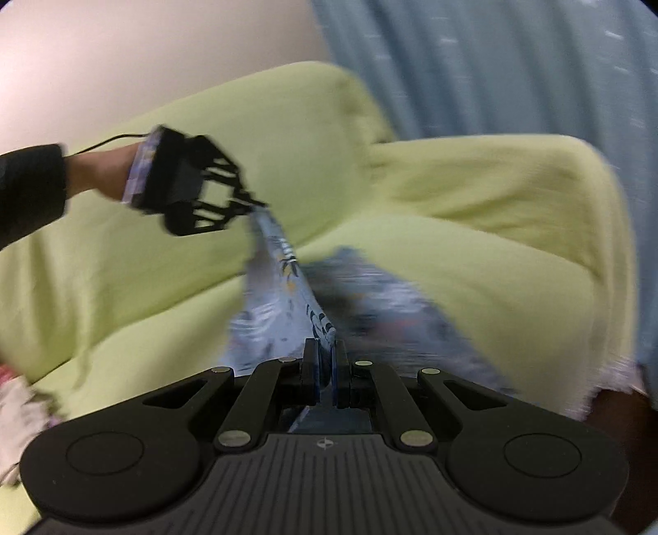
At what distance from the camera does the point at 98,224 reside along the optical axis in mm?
501

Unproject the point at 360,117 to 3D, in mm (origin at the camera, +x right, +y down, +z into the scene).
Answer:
(75, -410, 684)

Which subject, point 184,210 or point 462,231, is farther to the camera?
point 462,231

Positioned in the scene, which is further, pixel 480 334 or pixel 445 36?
pixel 445 36

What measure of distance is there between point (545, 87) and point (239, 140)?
2.102 ft

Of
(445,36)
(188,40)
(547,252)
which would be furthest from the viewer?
(188,40)

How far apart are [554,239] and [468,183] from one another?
191mm

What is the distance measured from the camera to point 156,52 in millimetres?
672

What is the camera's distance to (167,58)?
695 millimetres

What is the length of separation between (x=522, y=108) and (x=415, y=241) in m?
0.395

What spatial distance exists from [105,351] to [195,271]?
301mm

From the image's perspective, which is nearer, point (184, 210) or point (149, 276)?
point (184, 210)

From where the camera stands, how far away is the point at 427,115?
2.238ft

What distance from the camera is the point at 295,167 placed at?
0.624 metres

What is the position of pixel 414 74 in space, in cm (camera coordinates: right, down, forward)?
(21.7, -53.6, 63.7)

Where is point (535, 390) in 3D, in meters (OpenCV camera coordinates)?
(0.215, 0.113, 0.256)

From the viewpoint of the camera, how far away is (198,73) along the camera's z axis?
752mm

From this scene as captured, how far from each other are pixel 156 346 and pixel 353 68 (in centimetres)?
86.1

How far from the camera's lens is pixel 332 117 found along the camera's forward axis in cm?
64.6

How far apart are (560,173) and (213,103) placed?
2.183 feet

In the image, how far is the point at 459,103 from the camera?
64.5 centimetres

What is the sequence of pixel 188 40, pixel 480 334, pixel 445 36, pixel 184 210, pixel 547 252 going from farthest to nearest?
1. pixel 188 40
2. pixel 445 36
3. pixel 547 252
4. pixel 480 334
5. pixel 184 210

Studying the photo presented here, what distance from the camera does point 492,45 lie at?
44.6 cm
